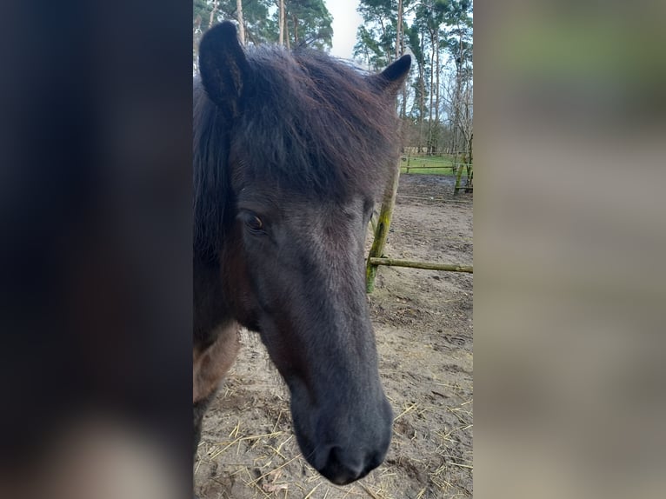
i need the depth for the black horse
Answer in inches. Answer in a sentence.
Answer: That's 22.9 in.
